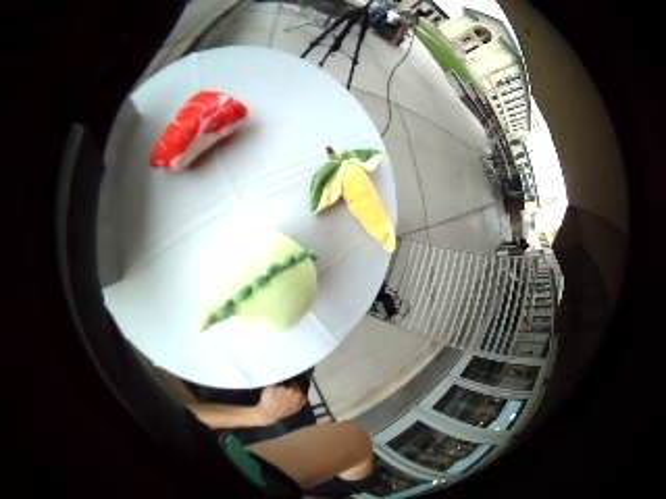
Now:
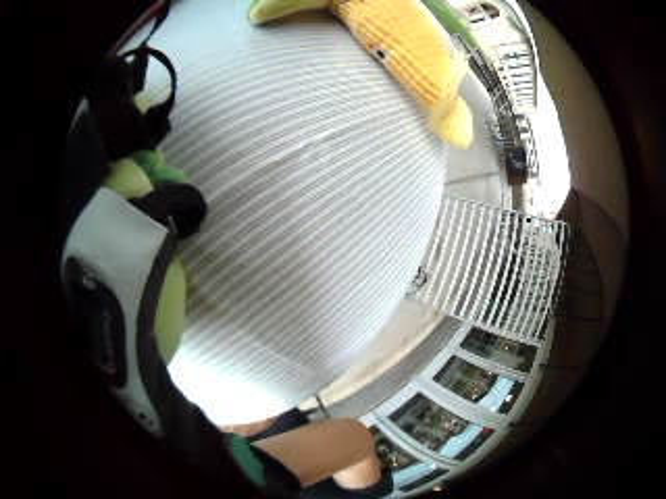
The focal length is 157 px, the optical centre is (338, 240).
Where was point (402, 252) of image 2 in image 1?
[357, 302]
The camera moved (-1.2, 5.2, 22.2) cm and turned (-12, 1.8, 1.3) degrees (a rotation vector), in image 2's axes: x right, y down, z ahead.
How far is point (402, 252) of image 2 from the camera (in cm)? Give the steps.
Match in image 1: (357, 302)
Lens distortion: small
Corrected for the turn = (357, 302) rotated by (12, -1.8, -1.3) degrees = (352, 266)
Parallax in x = 352 - 402 = -50 px
Pixels from centre = 352 - 338 = 14 px
Depth = (focal length * move right - pixels from centre * move ahead) / parallax = (157 * (-1.2) - 14 * 22.2) / (-50) = (-188.4 - 310.8) / (-50) = -499.2 / (-50) = 10.0 cm
